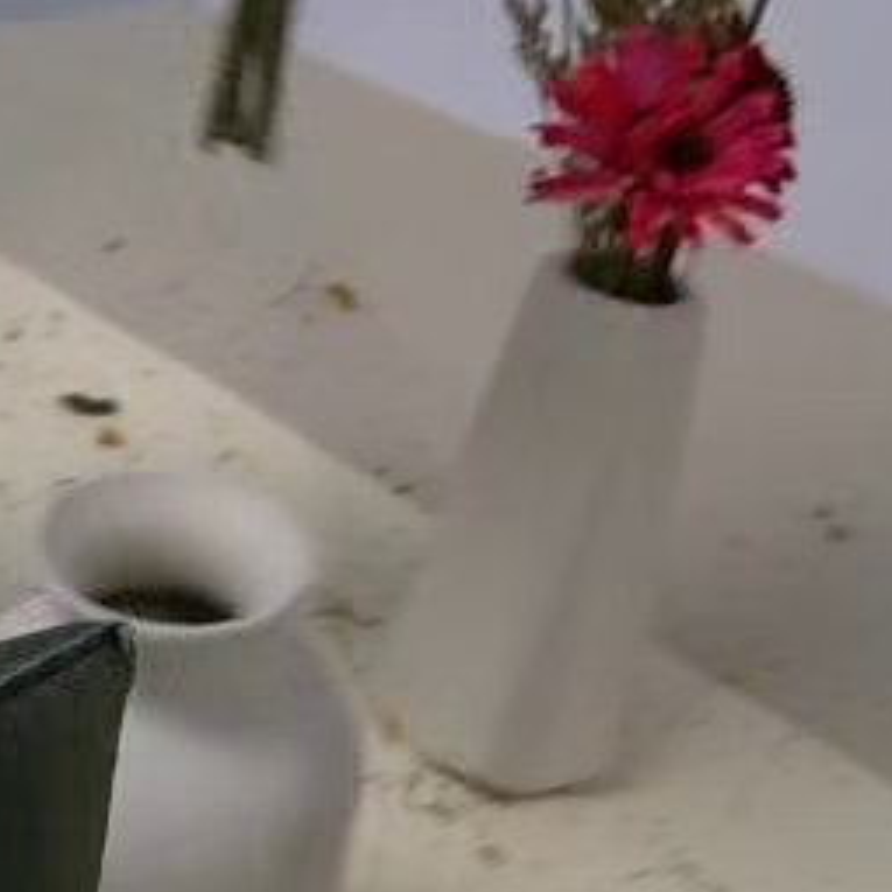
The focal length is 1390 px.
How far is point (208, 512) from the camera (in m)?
0.245
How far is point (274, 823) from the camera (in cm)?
22.6
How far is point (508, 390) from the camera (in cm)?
34.5
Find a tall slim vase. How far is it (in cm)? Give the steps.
Location: (522, 624)
Endpoints: (444, 502), (658, 556)
Size in the image = √((658 − 444)² + (556 − 502)²) = 221 px
Physical size ≈ 5.9 cm
Depth = focal length × physical size / size in the image = 1390 × 5.9 / 221 = 37.1 cm
